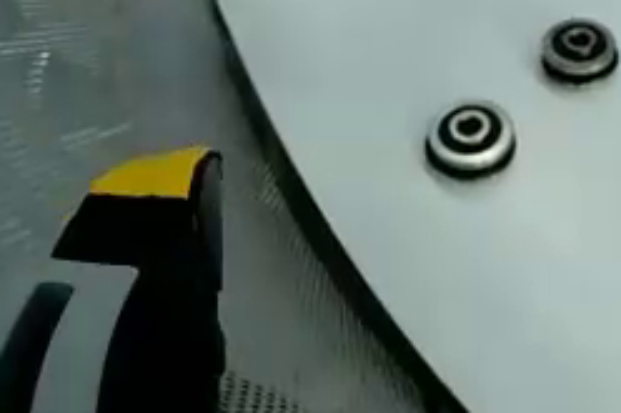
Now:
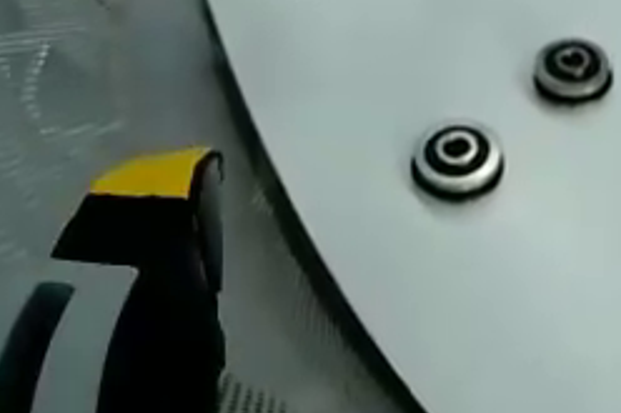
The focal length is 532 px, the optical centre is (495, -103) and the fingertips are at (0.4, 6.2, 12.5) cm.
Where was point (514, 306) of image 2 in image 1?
[530, 282]
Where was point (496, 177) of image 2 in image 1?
[508, 155]
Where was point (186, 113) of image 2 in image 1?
[193, 108]
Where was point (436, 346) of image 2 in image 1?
[455, 324]
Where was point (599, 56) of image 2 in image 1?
[605, 36]
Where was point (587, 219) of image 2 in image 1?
[598, 194]
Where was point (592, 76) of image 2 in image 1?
[598, 55]
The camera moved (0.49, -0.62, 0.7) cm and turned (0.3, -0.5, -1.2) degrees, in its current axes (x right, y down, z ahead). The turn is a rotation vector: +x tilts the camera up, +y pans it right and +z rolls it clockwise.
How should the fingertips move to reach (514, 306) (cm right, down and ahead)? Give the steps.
In image 1: (530, 282)
Lens distortion: too large to triangulate
Estimated depth ~ 17.4 cm
Right of the camera ~ 0.8 cm
Down from the camera ~ 17.1 cm
From the fingertips = (right, down, depth) - fingertips = (0.8, 17.1, 17.4) - (0.4, 6.2, 12.5) = (0.4, 10.9, 4.9) cm
Between the fingers? no
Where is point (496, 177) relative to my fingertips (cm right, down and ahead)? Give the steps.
In image 1: (508, 155)
Lens distortion: too large to triangulate
Estimated depth ~ 22.4 cm
Right of the camera ~ 0.1 cm
Down from the camera ~ 13.1 cm
From the fingertips = (right, down, depth) - fingertips = (0.1, 13.1, 22.4) - (0.4, 6.2, 12.5) = (-0.3, 6.9, 9.9) cm
Between the fingers? no
